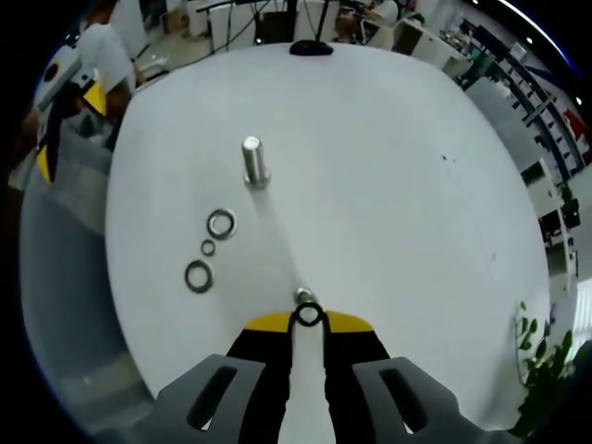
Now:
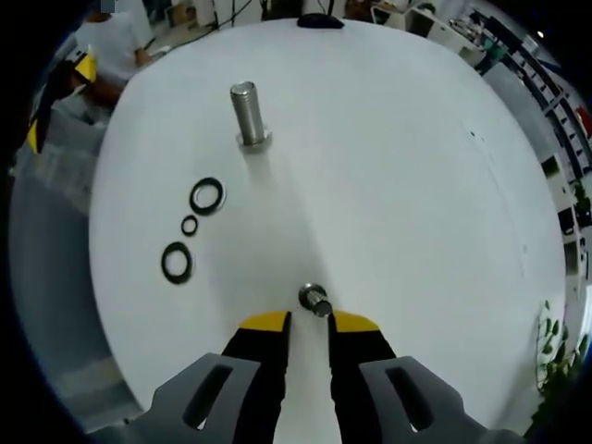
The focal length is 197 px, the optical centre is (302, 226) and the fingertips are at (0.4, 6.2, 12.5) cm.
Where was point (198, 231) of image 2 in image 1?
[216, 252]
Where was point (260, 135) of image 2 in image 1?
[262, 176]
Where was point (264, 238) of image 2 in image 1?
[268, 257]
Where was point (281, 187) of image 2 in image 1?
[280, 217]
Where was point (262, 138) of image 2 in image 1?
[264, 178]
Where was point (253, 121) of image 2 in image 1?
[258, 166]
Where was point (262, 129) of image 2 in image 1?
[264, 170]
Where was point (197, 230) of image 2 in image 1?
[215, 251]
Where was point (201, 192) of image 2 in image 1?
[216, 221]
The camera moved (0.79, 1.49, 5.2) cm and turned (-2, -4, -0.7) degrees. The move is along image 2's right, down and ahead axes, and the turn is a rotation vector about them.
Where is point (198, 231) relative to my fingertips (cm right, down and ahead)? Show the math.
In image 1: (216, 252)
Lens distortion: small
With the camera's turn undone = (216, 252) rotated by (2, 4, 0.7) degrees = (232, 243)
Parallax in x = 232 - 198 = 34 px
Pixels from centre = 232 - 302 = -70 px
Depth = (focal length * move right - pixels from centre * move ahead) / parallax = (197 * 0.79 - (-70) * 5.2) / 34 = (155.63 - (-364)) / 34 = 519.63 / 34 = 15.3 cm
Right of the camera ~ -8.9 cm
Down from the camera ~ 0.4 cm
Offset = (right, down, depth) - fingertips = (-8.9, 0.4, 15.3) - (0.4, 6.2, 12.5) = (-9.3, -5.8, 2.8) cm
Between the fingers? no
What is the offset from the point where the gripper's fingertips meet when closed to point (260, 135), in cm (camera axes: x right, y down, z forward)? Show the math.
In image 1: (262, 176)
Lens distortion: too large to triangulate
Estimated depth ~ 15.0 cm
Right of the camera ~ -3.5 cm
Down from the camera ~ -7.7 cm
Offset = (right, down, depth) - fingertips = (-3.5, -7.7, 15.0) - (0.4, 6.2, 12.5) = (-3.9, -13.9, 2.5) cm
Between the fingers? no
